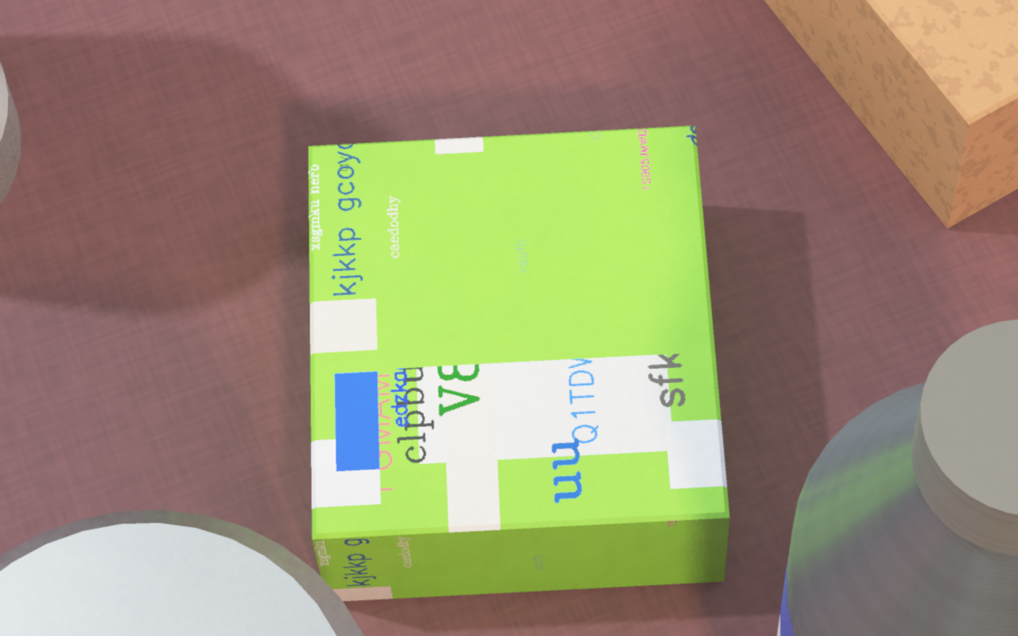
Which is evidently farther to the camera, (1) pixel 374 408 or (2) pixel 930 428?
(1) pixel 374 408

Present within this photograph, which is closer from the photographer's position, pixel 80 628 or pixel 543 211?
pixel 80 628

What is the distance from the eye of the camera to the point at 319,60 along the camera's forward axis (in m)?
0.594

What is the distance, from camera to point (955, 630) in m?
0.399

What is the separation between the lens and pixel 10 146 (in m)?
0.576

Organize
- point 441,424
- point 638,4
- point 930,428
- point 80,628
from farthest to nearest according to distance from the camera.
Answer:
1. point 638,4
2. point 441,424
3. point 80,628
4. point 930,428

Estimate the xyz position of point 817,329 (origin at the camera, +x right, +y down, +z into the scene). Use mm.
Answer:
(62, 2, 559)

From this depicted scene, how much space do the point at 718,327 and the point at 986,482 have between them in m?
0.185

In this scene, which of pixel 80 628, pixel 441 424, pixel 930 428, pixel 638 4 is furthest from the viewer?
pixel 638 4

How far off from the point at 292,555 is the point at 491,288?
0.389ft

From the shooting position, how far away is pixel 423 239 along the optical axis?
536mm

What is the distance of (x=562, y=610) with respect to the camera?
532 mm

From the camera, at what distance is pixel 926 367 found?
21.82 inches

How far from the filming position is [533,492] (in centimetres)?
51.0

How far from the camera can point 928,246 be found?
0.567 m

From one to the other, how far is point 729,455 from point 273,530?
90 mm

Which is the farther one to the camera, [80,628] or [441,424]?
[441,424]

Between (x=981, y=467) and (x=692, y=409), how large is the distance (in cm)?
14.2

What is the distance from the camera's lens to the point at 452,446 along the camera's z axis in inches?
20.27

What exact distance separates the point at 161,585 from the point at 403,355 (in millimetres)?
116

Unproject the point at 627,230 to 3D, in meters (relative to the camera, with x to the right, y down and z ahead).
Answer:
(0.023, -0.017, 0.536)

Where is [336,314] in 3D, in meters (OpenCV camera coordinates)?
(-0.032, -0.001, 0.529)

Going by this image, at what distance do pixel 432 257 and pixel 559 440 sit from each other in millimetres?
46
